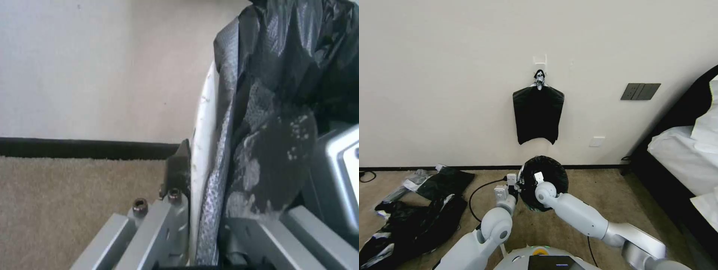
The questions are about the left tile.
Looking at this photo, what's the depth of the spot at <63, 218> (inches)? about 17.7 in
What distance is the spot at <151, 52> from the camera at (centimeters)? about 42.9 cm
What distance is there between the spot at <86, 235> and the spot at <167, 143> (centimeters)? about 29.2 cm
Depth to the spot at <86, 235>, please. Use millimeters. about 442 mm
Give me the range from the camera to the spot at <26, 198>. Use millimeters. about 457 mm
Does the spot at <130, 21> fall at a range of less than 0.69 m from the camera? yes
